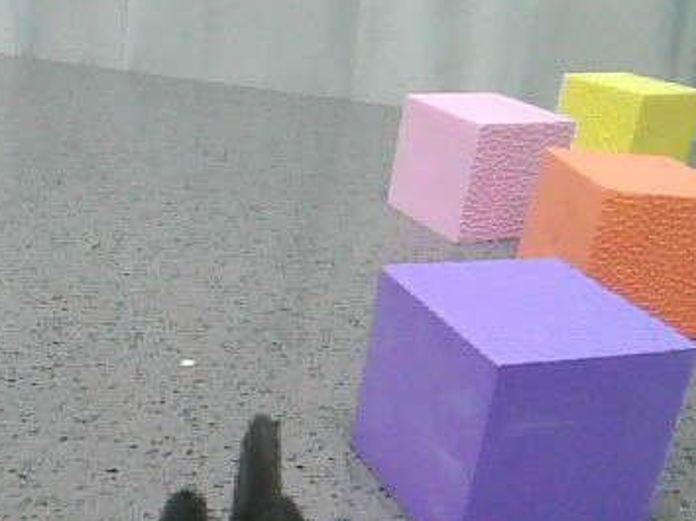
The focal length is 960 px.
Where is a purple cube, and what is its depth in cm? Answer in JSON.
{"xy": [522, 400], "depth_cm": 22.8}
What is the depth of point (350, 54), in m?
0.76
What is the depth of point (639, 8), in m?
0.71
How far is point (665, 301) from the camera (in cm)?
38.8
